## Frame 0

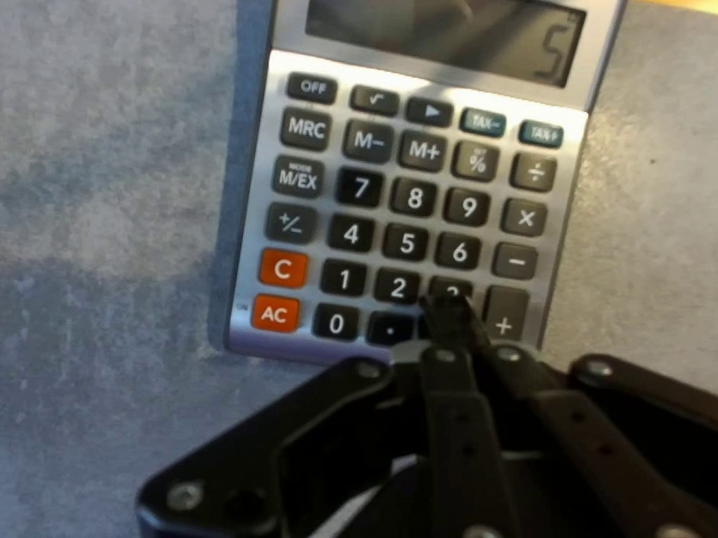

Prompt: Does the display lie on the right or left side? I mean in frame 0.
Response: right

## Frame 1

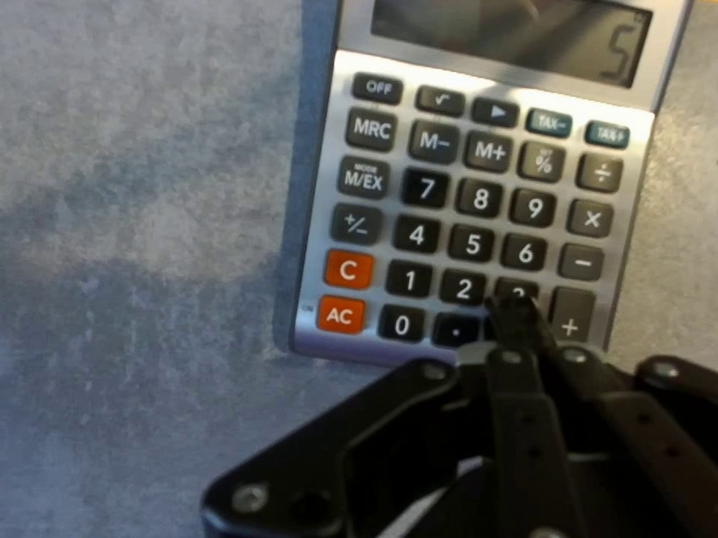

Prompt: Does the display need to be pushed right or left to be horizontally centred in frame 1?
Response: left

